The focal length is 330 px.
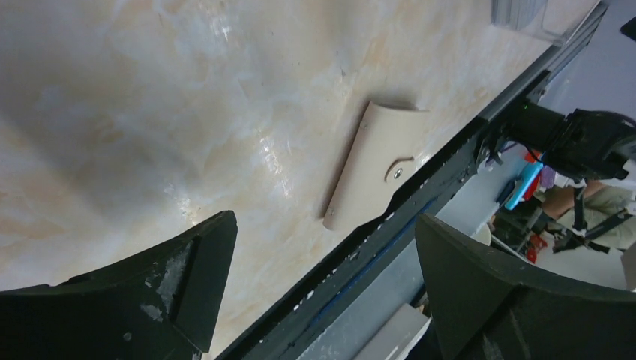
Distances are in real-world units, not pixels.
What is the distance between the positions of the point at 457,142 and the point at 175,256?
1.342 feet

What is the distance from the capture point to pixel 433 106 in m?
0.30

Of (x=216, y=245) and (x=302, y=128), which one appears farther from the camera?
(x=302, y=128)

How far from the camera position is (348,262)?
0.36 m

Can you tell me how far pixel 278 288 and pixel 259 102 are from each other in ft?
0.58

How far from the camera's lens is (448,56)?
0.27 meters

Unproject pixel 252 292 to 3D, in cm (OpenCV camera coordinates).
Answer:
(-5.6, 8.8, 25.4)

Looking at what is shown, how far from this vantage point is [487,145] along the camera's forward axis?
0.47m

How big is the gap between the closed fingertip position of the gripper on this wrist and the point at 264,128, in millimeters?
60

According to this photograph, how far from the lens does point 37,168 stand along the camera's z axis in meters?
0.11

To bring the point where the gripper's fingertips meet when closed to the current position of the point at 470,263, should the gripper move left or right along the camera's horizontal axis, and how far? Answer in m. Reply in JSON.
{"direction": "right", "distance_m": 0.042}

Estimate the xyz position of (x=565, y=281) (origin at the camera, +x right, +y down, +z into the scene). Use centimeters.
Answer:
(5.6, 2.3, 7.4)

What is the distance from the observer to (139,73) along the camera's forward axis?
0.12 meters

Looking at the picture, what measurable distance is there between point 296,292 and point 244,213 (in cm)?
15.6

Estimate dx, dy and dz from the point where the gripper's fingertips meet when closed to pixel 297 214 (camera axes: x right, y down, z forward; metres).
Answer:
(-0.019, 0.006, 0.089)

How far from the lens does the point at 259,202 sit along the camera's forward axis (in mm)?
201

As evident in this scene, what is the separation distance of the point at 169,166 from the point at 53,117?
4.6cm

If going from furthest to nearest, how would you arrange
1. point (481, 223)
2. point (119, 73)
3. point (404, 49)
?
point (481, 223) > point (404, 49) > point (119, 73)

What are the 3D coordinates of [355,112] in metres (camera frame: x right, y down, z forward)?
(0.022, -0.046, 0.221)

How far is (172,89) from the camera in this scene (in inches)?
5.00

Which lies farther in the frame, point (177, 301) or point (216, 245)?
point (216, 245)

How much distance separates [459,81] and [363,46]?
6.45 inches

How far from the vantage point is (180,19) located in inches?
4.55

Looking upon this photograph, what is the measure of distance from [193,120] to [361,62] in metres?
0.11

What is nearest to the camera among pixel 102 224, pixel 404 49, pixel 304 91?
pixel 102 224

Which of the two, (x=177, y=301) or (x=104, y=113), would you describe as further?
(x=104, y=113)

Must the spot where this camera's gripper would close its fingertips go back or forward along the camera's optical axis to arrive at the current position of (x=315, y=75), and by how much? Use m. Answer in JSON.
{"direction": "forward", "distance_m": 0.028}
